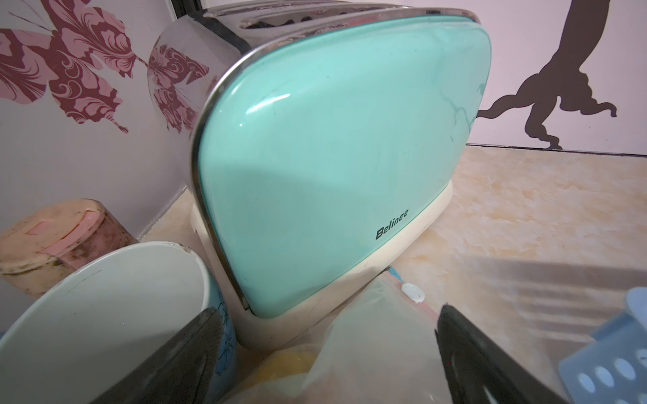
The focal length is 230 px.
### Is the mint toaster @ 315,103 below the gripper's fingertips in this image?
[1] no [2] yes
1

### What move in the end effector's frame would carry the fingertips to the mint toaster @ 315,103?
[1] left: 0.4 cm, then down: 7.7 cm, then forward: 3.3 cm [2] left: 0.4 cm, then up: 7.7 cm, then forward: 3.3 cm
2

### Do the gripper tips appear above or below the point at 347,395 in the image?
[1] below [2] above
2

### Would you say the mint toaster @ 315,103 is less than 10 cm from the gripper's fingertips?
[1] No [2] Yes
2

